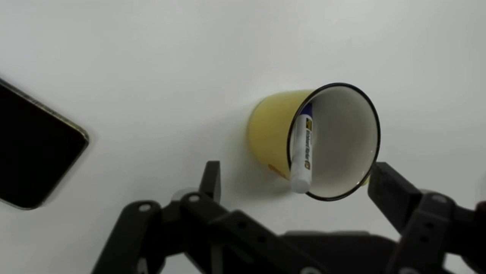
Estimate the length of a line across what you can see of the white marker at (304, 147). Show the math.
Physical size ≈ 1.4 cm
Opposite edges: (293, 147), (311, 148)
Size in the image = √((311 − 293)² + (148 − 147)²) = 18 px
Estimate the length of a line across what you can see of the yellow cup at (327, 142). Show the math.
Physical size ≈ 11.3 cm
Opposite edges: (255, 155), (380, 133)
Size in the image = √((380 − 255)² + (155 − 133)²) = 127 px
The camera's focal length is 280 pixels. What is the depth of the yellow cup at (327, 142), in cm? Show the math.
Distance from the camera = focal length × physical size / size in the image = 280 × 11.3 / 127 = 24.9 cm
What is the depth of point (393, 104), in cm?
36.5
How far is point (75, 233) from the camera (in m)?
0.234
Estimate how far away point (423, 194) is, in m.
0.120
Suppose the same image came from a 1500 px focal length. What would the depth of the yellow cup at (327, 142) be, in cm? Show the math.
Distance from the camera = focal length × physical size / size in the image = 1500 × 11.3 / 127 = 133.5 cm
